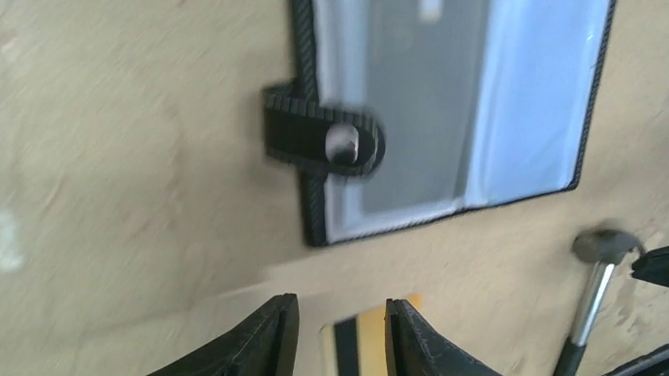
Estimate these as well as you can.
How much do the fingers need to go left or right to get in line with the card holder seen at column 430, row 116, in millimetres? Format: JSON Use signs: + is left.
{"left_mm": -34}

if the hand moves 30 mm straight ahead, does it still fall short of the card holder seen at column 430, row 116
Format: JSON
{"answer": true}

